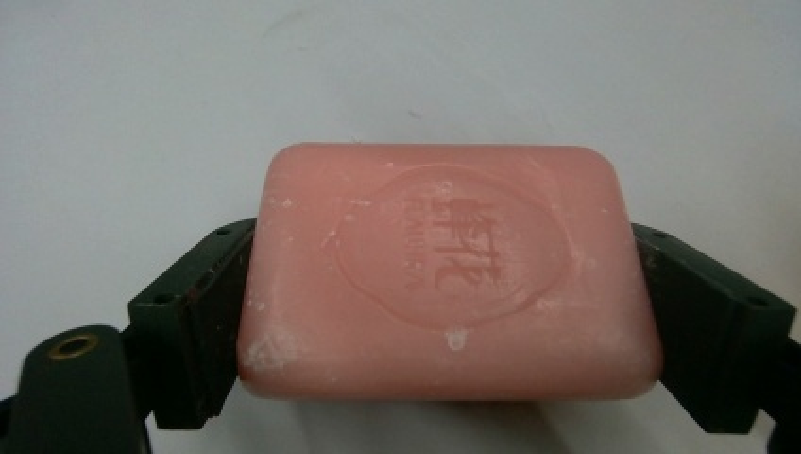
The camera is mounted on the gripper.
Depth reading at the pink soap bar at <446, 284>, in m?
0.072 meters
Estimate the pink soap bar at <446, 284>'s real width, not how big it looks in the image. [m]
0.048 meters
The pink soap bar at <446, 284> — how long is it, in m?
0.072 meters
